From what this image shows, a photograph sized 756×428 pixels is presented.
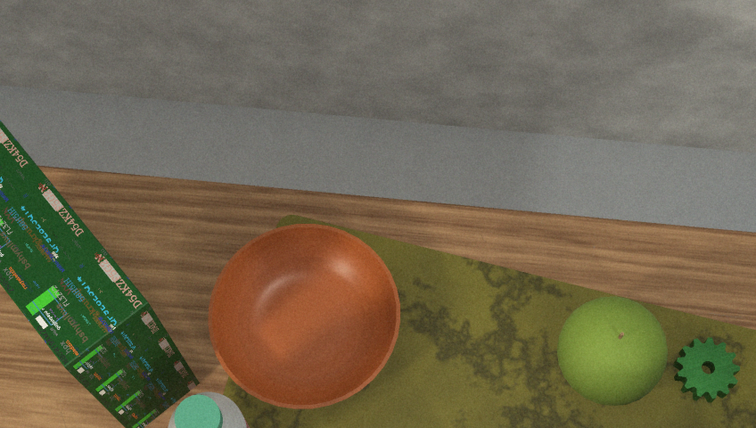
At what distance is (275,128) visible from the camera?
1723mm

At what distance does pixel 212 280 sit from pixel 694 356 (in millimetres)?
375

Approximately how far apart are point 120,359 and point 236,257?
17.9 cm

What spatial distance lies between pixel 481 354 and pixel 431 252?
0.298 ft

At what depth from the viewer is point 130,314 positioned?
78.5 cm

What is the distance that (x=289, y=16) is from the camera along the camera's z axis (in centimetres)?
148.8

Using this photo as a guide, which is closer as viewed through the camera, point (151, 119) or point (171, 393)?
point (171, 393)

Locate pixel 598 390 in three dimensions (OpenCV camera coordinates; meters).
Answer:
(0.158, 0.127, 0.926)

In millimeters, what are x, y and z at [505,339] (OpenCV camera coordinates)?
(99, 97, 995)

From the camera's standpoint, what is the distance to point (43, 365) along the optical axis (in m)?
0.995

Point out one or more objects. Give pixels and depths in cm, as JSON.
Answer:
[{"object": "gear", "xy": [716, 366], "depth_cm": 97.0}]

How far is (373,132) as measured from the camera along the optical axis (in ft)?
5.638

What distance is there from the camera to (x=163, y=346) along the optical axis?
86.7cm

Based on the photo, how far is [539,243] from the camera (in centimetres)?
102.2

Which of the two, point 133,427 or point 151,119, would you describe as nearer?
point 133,427

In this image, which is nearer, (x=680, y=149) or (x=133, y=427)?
(x=133, y=427)

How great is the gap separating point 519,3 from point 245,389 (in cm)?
63.0

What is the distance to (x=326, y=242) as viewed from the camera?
1.003m
